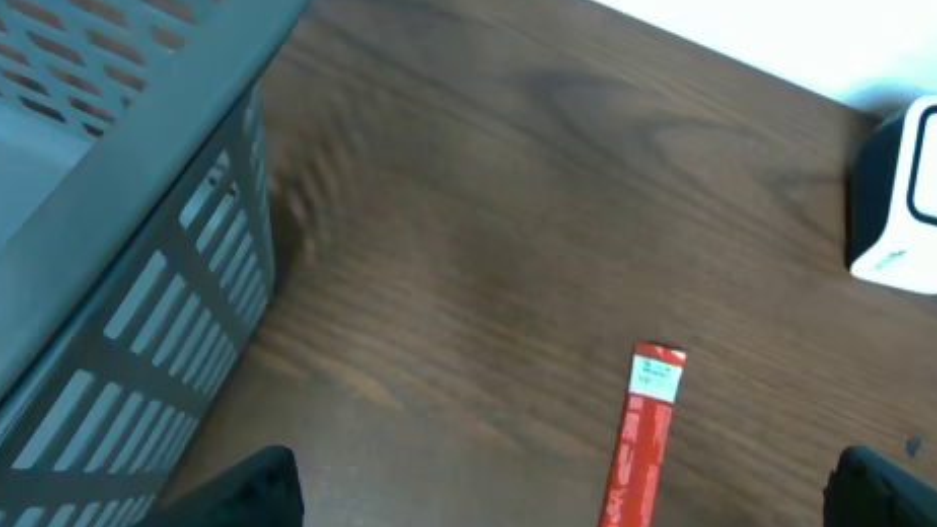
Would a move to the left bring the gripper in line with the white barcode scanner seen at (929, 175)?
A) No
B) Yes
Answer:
A
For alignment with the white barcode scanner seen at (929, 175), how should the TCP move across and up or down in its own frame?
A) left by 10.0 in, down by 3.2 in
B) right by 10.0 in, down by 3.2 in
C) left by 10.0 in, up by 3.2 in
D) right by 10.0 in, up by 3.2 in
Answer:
B
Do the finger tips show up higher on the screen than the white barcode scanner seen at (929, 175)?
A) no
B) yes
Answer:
A
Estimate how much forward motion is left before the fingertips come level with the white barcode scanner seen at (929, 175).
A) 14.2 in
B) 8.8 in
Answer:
A
